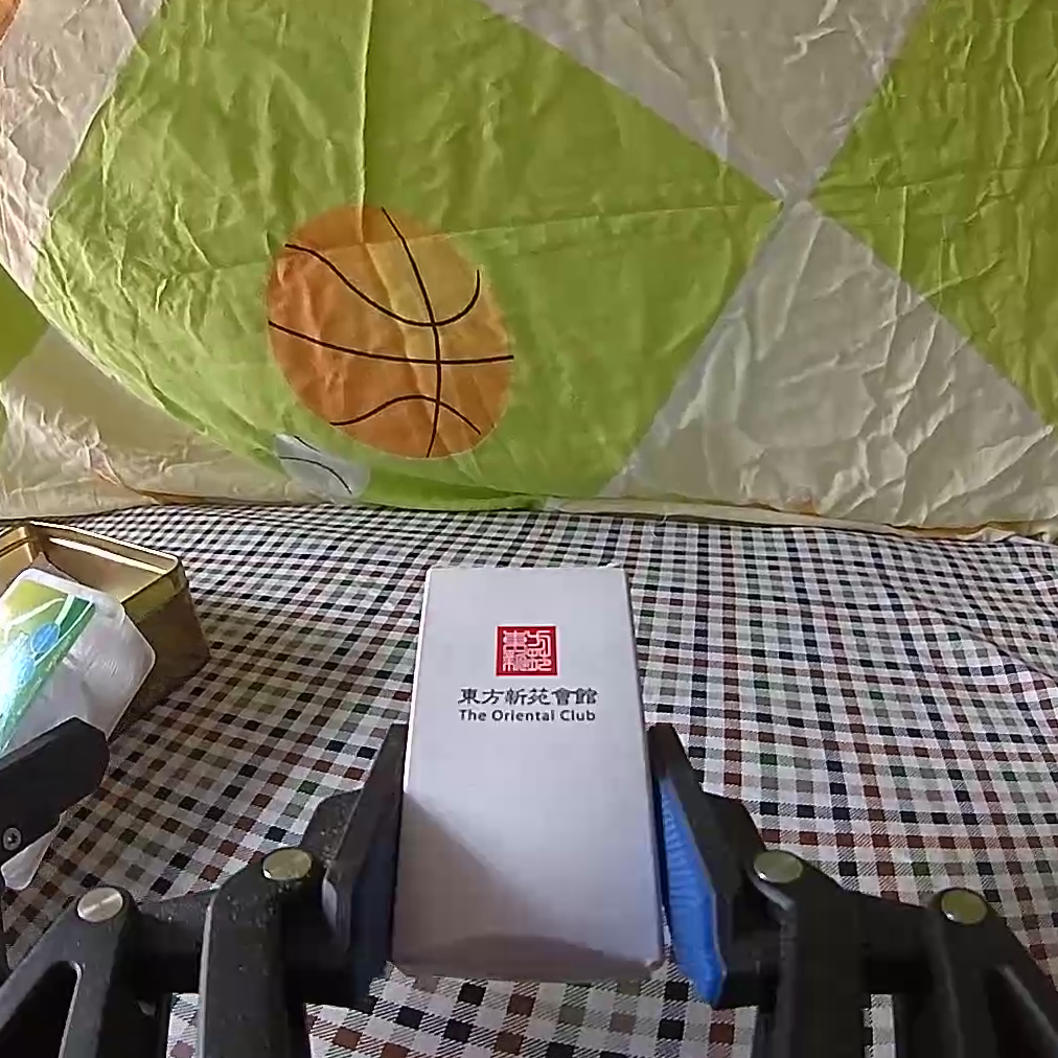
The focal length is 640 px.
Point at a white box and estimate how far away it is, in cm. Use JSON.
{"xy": [528, 864], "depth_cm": 9.0}
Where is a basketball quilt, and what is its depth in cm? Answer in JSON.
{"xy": [847, 189], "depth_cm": 28.6}
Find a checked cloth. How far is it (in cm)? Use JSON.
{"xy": [1021, 722], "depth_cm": 22.4}
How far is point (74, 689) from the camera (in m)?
0.123
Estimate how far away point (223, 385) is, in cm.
38.8
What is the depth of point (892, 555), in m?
0.355
